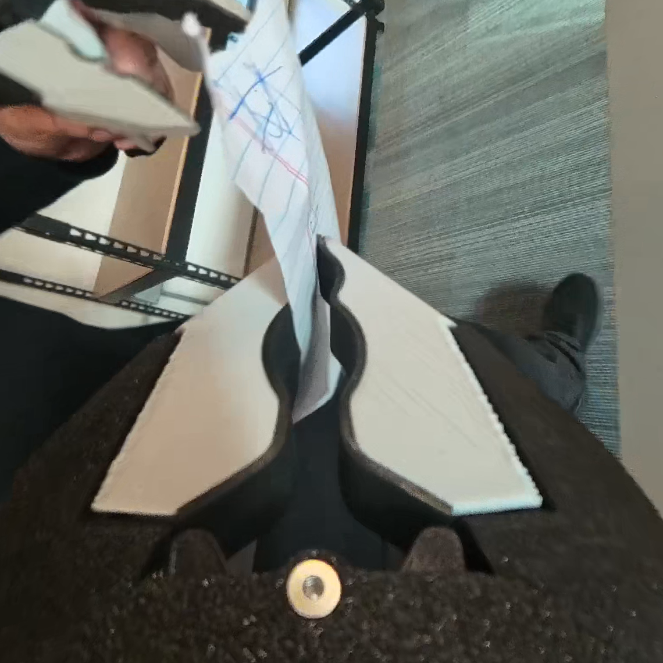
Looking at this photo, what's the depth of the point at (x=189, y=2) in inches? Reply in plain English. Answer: The distance from the camera to the point at (x=189, y=2) is 6.9 inches.
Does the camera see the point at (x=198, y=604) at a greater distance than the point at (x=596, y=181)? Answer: no
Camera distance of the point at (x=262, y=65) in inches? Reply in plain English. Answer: Looking through the camera, the point at (x=262, y=65) is about 3.8 inches away.
